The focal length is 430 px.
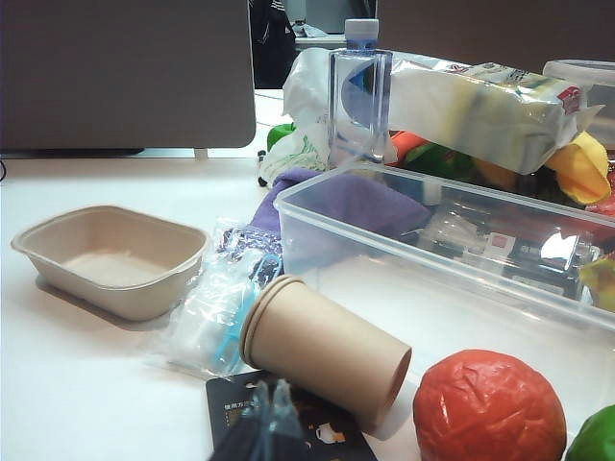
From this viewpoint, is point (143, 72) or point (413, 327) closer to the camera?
point (413, 327)

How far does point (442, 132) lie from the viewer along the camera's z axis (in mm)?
447

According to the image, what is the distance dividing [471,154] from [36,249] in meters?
0.44

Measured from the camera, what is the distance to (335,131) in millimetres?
452

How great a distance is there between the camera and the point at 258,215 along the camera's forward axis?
1.528 feet

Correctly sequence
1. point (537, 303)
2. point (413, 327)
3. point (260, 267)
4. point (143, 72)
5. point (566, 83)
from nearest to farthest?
point (537, 303)
point (413, 327)
point (260, 267)
point (566, 83)
point (143, 72)

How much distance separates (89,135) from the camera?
0.76m

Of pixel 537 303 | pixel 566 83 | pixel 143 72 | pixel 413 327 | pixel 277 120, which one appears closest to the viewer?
pixel 537 303

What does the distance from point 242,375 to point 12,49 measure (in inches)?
27.14

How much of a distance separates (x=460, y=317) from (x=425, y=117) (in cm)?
24.5

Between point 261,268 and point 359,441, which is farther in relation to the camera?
point 261,268

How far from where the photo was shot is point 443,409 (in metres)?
0.22

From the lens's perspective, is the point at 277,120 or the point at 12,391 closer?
the point at 12,391

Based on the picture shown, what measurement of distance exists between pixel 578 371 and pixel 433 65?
0.34 meters

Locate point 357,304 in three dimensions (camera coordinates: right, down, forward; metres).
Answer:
(0.033, 0.057, 0.341)

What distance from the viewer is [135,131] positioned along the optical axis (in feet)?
2.49

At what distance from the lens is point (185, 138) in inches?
30.15

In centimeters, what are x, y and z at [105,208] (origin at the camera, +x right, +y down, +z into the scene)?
(-23.0, -2.5, 47.8)

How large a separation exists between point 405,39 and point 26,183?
0.63 meters

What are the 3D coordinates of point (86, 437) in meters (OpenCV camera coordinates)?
(-0.145, 0.131, 0.278)

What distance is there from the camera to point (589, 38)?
27.22 inches

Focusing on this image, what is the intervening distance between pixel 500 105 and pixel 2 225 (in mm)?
591

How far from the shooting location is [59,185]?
26.36 inches
